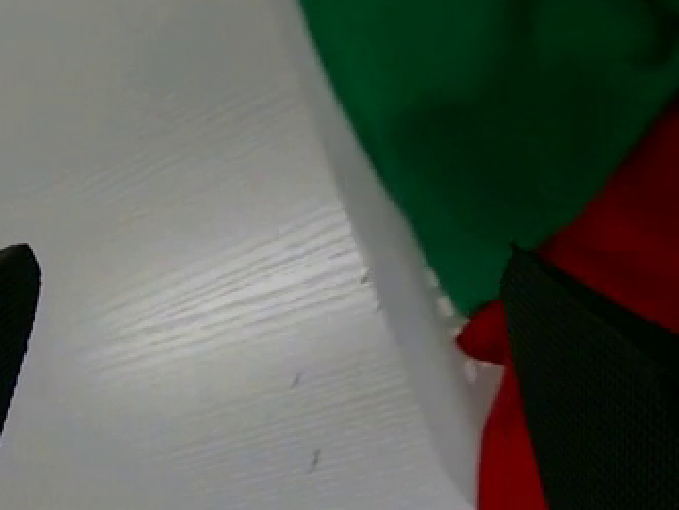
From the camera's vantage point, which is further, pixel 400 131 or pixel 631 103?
pixel 400 131

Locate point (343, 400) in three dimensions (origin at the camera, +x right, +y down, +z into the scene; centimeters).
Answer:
(0.1, 6.3, 36.1)

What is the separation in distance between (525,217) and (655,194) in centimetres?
3.3

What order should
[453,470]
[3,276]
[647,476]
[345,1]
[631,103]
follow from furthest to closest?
[453,470], [345,1], [631,103], [3,276], [647,476]

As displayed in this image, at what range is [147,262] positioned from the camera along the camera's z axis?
0.378 metres

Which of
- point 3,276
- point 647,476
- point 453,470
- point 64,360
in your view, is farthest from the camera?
point 64,360

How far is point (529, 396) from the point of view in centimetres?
13.9

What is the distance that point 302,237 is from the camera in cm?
35.6

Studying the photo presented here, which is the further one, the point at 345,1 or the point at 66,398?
the point at 66,398

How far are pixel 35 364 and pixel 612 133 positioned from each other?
314mm

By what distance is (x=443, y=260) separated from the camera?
0.758 feet

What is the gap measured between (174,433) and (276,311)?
0.080 m

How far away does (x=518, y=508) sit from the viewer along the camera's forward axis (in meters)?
0.220

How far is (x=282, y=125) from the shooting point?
1.153 feet

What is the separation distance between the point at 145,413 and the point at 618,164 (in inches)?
10.64

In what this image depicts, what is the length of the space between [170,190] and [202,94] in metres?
0.047

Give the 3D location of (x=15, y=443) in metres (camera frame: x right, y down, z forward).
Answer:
(-0.165, 0.096, 0.411)

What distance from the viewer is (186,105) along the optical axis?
1.188 feet

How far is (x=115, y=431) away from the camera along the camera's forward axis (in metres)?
0.394

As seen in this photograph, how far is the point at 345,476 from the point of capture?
0.366 meters

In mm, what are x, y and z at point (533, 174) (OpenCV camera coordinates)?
(48, -20, 202)

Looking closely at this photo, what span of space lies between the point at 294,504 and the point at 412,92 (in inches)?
9.11

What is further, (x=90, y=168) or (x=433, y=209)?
(x=90, y=168)
